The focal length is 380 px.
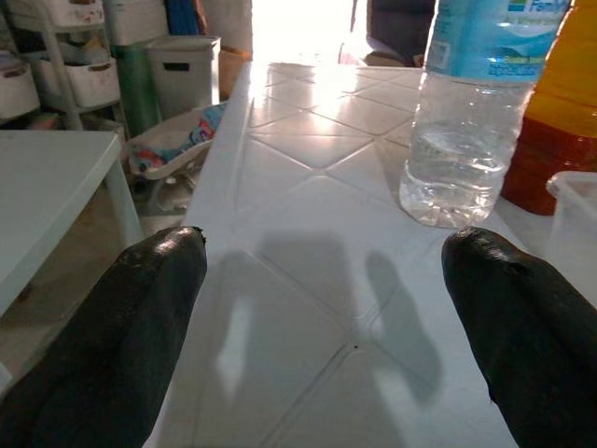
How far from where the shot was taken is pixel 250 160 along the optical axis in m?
0.303

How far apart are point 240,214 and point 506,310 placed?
0.594ft

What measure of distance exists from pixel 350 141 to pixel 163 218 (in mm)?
1064

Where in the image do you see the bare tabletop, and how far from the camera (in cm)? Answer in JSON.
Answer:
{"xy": [309, 280], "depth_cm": 18.7}

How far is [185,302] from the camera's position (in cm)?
8.8

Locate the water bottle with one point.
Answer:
(462,140)

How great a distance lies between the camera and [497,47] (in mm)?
176

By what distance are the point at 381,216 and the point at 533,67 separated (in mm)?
112

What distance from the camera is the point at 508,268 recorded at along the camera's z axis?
7.4 centimetres

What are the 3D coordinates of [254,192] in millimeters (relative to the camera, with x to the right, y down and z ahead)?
(-33, -21, 258)

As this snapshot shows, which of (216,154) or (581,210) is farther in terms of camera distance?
(216,154)

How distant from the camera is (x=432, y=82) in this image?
0.659ft

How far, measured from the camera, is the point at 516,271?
0.074 meters

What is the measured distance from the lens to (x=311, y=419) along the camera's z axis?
129 millimetres

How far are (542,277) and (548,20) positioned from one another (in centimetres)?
16.2

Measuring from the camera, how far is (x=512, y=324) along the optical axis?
0.070 m

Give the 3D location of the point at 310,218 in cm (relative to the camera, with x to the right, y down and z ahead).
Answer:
(0.5, -0.3, 23.4)

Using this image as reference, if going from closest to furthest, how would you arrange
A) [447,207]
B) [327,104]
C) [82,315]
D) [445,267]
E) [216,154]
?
[82,315] < [445,267] < [447,207] < [216,154] < [327,104]

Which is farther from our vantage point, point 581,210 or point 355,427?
point 581,210
